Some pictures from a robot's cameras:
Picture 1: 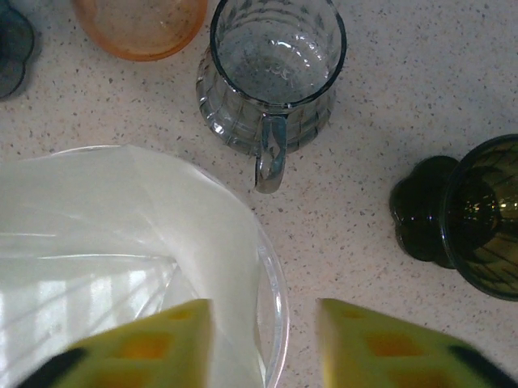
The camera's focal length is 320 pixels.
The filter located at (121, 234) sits 26 centimeters from the camera.
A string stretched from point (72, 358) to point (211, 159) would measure 21 centimeters.
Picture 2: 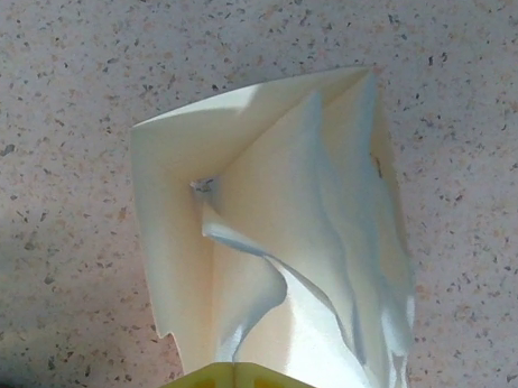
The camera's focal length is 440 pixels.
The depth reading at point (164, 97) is 20 centimeters.
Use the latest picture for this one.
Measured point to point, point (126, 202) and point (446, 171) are 14 centimeters apart.
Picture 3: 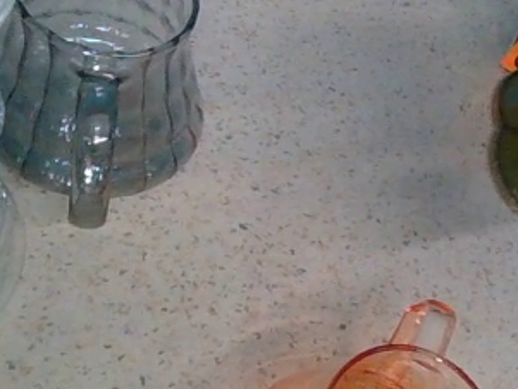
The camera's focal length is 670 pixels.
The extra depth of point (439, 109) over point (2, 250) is 13 centimeters.
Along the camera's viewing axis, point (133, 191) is 34 centimeters out.
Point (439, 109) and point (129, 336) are 26 centimeters apart.
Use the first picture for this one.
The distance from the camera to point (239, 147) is 25 centimeters.
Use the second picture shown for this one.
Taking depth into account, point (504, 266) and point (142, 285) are 16 centimeters apart.
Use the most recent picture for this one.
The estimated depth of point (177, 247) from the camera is 34 centimeters.
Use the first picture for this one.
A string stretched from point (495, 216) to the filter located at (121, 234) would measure 30 centimeters.
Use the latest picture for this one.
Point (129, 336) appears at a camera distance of 31 centimeters.
